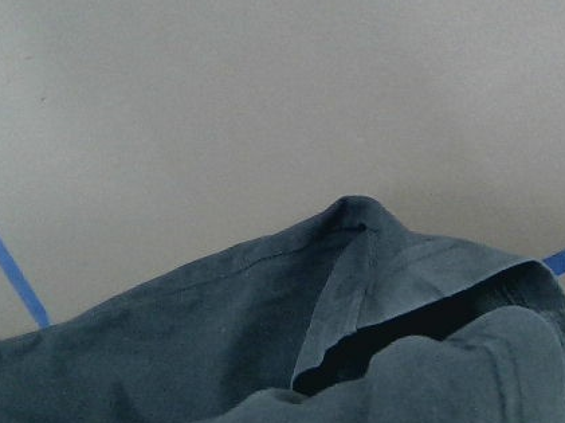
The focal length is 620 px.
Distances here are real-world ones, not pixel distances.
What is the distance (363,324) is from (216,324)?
8.6 centimetres

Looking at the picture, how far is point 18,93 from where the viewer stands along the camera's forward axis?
320 mm

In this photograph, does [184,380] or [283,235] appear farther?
[184,380]

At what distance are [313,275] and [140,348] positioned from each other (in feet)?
0.337

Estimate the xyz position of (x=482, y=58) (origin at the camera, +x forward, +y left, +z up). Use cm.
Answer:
(25.4, -8.3, 6.4)

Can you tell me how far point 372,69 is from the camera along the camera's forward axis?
0.266 m

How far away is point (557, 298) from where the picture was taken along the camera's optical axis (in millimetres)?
231

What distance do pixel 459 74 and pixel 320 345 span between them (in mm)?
128

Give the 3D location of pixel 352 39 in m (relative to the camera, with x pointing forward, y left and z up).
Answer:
(0.266, -0.030, 0.074)

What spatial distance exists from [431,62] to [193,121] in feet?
0.368

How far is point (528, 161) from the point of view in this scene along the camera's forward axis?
25.7 centimetres

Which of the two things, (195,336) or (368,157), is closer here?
(368,157)

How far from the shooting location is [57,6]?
0.303m

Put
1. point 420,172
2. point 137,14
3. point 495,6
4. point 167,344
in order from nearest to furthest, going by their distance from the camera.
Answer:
point 495,6 < point 420,172 < point 137,14 < point 167,344

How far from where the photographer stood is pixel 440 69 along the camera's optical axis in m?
0.259

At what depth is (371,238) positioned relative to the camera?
0.269m

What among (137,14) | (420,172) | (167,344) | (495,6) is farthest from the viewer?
(167,344)

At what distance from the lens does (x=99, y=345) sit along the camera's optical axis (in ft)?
1.087

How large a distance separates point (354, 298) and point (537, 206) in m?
0.088

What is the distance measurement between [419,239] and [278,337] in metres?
0.085

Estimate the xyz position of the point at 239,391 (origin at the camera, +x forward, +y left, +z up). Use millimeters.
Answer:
(307, 21, -88)

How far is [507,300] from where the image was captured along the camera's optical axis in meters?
0.239

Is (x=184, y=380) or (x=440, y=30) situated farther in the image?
(x=184, y=380)
